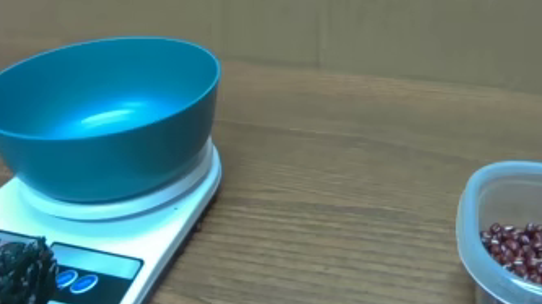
Q: Rotate the picture 90 degrees anticlockwise: which edge, top or bottom, is the light blue bowl seen at (96,112) now closer to?
A: bottom
Q: After a horizontal flip of this frame, like a selfie preview, where would the white scale seen at (114,241) appear: left or right?
A: right
Q: After turning this image 90 degrees to the right, is the white scale seen at (114,241) in the bottom or top half?
A: top
